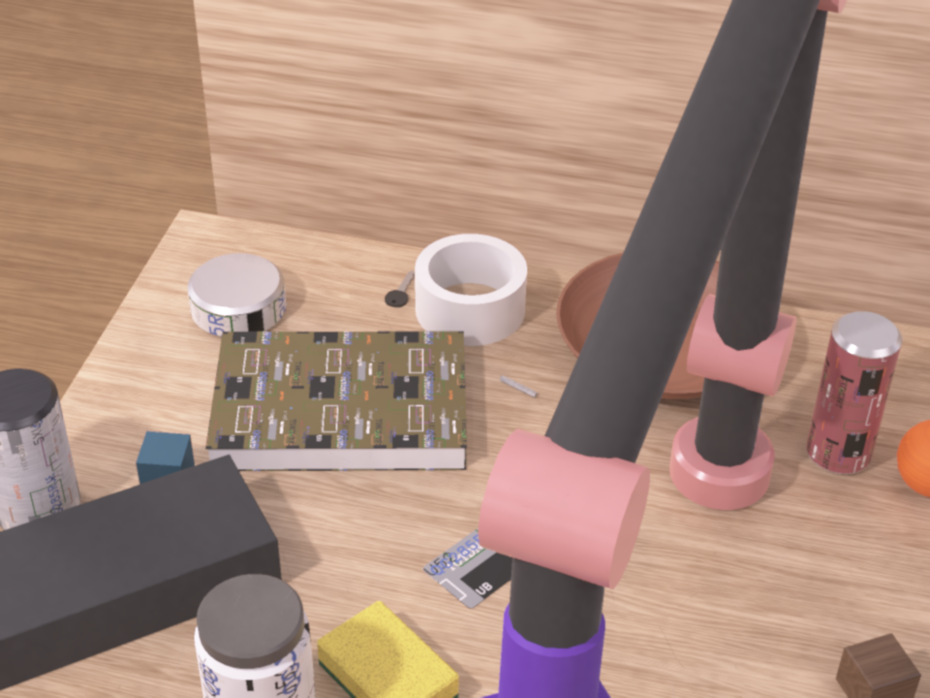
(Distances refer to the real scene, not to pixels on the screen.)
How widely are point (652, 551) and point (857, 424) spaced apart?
0.624ft

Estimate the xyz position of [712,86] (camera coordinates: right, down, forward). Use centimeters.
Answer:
(13.3, -14.1, 85.2)

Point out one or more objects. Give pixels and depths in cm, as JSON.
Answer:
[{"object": "block", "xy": [164, 455], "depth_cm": 123.4}]

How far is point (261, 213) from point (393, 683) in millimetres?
703

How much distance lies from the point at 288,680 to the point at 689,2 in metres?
0.710

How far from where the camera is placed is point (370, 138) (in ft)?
5.123

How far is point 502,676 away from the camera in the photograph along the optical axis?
2.674 feet

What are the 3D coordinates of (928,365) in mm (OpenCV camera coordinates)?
(403, 15, 1377)

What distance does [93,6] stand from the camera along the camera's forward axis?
3510 millimetres

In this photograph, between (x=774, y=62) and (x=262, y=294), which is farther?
(x=262, y=294)

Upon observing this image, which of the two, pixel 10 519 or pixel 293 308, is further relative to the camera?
pixel 293 308

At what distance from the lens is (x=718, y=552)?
1.214 m

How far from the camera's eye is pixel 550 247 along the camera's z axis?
5.241 feet

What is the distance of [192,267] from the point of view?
1466 millimetres

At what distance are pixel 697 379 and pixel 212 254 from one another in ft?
1.535

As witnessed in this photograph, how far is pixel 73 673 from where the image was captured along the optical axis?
1.121 metres

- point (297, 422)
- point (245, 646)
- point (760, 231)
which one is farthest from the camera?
point (297, 422)

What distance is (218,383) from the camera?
1.310 m
